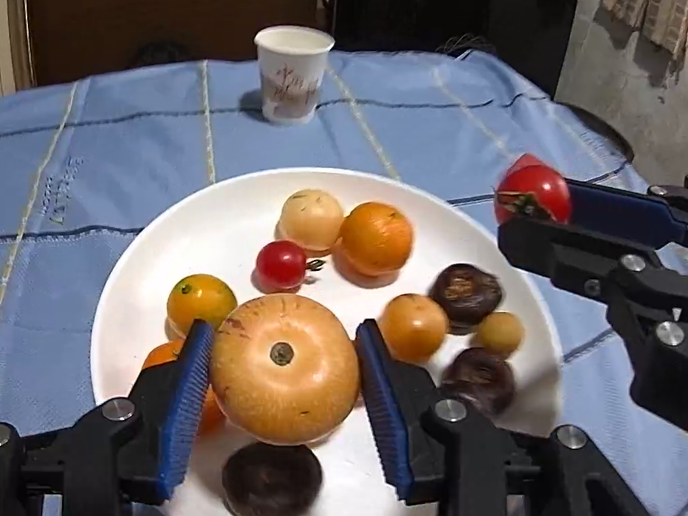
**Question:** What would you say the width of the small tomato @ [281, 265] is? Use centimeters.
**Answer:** Something like 3.2cm.

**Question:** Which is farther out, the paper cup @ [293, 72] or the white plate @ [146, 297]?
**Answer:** The paper cup, it's more distant.

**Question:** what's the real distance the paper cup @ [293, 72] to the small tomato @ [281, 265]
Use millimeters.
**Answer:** It comes to 201mm.

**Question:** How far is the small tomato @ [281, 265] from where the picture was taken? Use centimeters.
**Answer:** Close to 23.8cm.

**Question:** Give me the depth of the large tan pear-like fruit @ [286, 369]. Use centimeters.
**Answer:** Estimated at 10.2cm.

